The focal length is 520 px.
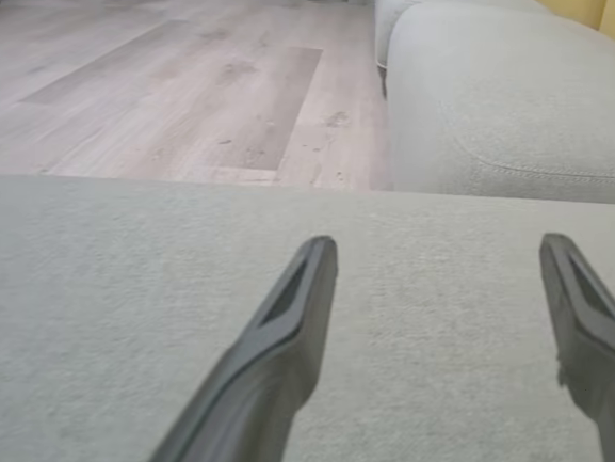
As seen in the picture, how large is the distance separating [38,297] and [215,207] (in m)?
0.112

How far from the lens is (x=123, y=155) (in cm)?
128.2

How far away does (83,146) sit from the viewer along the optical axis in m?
1.313

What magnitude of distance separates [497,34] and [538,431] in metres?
0.956

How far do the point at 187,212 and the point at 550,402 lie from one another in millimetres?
241

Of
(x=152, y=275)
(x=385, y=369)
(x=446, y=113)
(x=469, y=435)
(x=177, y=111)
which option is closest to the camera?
(x=469, y=435)

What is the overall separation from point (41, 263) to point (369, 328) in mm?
175

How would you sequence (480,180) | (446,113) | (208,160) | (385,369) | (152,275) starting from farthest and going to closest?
(208,160)
(446,113)
(480,180)
(152,275)
(385,369)

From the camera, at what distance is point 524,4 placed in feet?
4.957

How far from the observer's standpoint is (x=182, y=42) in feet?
7.106

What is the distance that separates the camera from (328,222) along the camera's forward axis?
33.3cm

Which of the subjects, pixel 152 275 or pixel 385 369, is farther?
pixel 152 275

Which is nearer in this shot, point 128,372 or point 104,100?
point 128,372

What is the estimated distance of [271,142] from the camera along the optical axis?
1.362m

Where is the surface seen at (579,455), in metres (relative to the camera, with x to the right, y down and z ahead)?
(0.099, 0.084, 0.178)

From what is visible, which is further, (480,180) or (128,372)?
(480,180)

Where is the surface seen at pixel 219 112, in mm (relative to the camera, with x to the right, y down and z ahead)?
(-237, -330, 1534)

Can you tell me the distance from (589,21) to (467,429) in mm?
1626

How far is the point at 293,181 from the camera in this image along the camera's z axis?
1183mm

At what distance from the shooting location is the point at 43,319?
0.261 meters

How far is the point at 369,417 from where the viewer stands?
7.87 inches

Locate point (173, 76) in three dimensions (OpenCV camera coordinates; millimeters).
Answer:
(-419, -499, 1800)

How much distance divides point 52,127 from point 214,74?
59.8 centimetres
